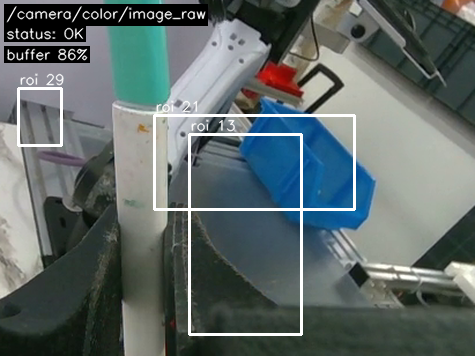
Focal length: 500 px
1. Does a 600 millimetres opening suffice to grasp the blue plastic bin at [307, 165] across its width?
Yes
